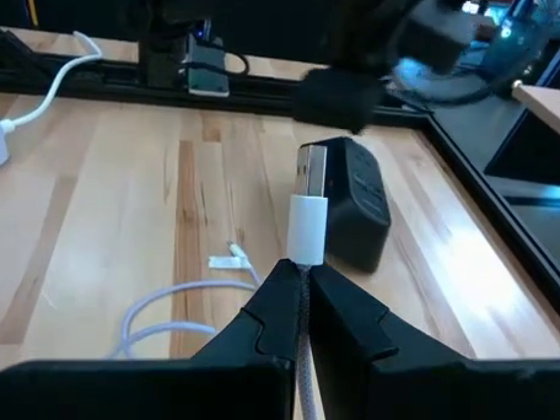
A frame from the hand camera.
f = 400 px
1. what is distance of the spot at pixel (366, 107) to the camera
Answer in a sentence.
The depth of the spot at pixel (366, 107) is 29.2 cm.
2. Figure out whether the spot at pixel (339, 59) or the spot at pixel (41, 161) is nearer the camera. Answer in a sentence.
In the depth comparison of the spot at pixel (41, 161) and the spot at pixel (339, 59), the closer one is the spot at pixel (339, 59).
3. At what distance from the camera does the spot at pixel (458, 328) appear? Answer in a sentence.
The depth of the spot at pixel (458, 328) is 32.9 cm.
4. how far away is the spot at pixel (469, 206) from the camera in this shot
Answer in a sentence.
The spot at pixel (469, 206) sits 46.0 cm from the camera.
5. distance from camera to the spot at pixel (301, 260)? Answer in a sentence.
The scene depth at the spot at pixel (301, 260) is 9.9 cm.
6. Tell me how far into the scene the spot at pixel (246, 140) sits, measured from the camera. Answer in a sentence.
The camera is separated from the spot at pixel (246, 140) by 47.4 cm.
7. Kindly provide the distance between the spot at pixel (301, 260) and the spot at pixel (458, 328). Answer in a sentence.
The real-world distance between the spot at pixel (301, 260) and the spot at pixel (458, 328) is approximately 28.2 cm.
8. What's the distance between the spot at pixel (469, 206) and the spot at pixel (339, 59)? Answer in a sentence.
The segment joining the spot at pixel (469, 206) and the spot at pixel (339, 59) has a length of 25.0 cm.
